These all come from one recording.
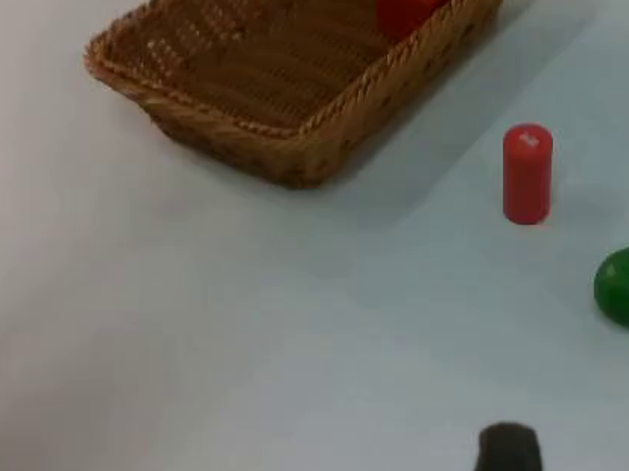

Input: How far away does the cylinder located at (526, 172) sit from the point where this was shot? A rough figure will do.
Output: 53 cm
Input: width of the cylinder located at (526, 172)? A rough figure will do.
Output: 3 cm
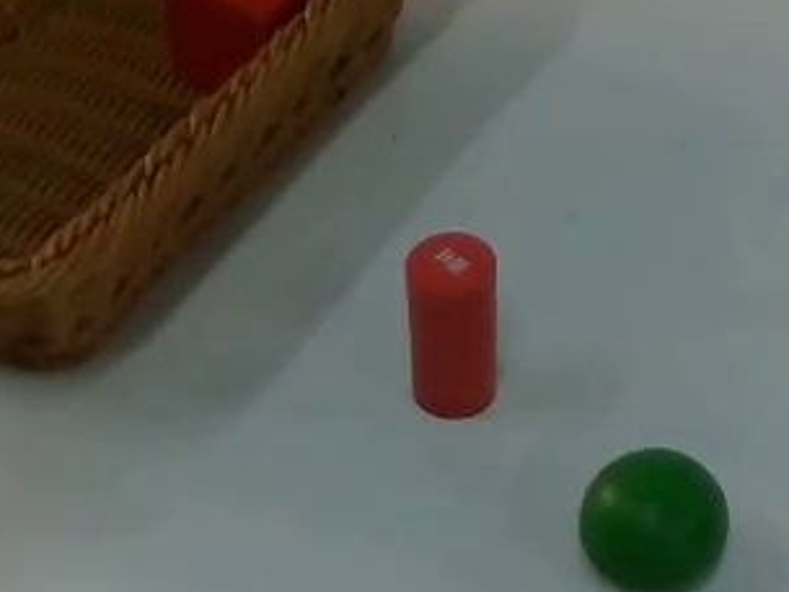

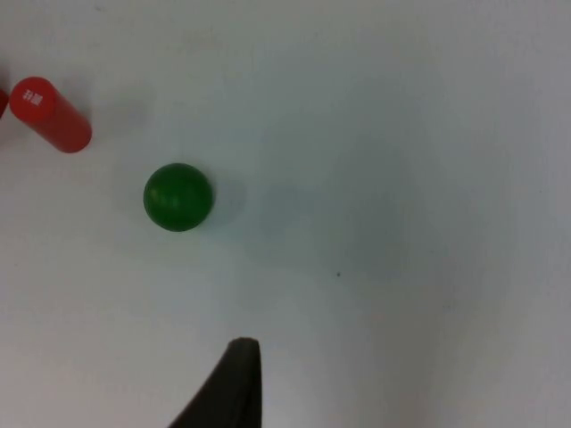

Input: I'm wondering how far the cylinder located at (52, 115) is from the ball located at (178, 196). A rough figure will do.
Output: 9 cm
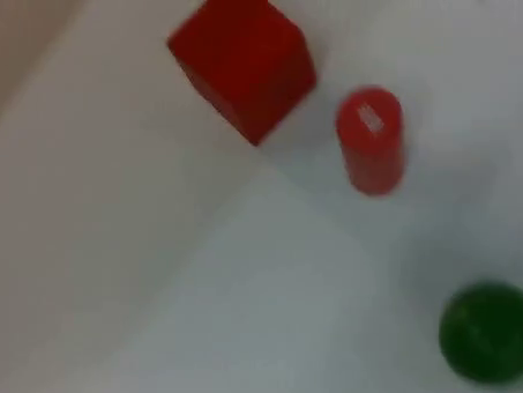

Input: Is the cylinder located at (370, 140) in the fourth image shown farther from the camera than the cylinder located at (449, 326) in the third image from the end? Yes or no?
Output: no
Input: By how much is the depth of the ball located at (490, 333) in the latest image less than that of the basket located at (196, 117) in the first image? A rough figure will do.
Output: 25 cm
